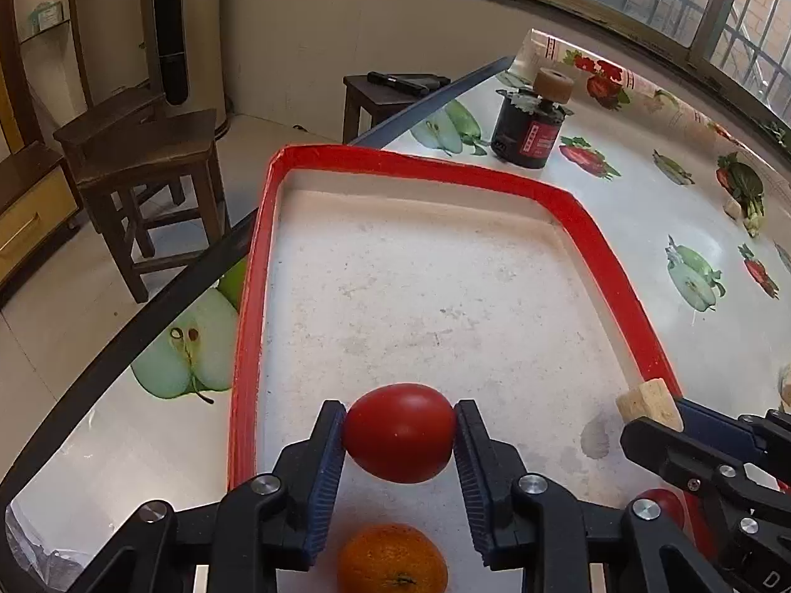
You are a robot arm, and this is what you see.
> Using the usual image convention with the origin at the top-left corner, which has a greater row index: the orange at pixel (391, 572) or the red tomato at pixel (401, 427)?
the orange
> For a loop over y counting down from height-1 in top-left-origin pixel coordinates, which is reached first, the orange at pixel (391, 572) or the red tomato at pixel (401, 427)?
the orange
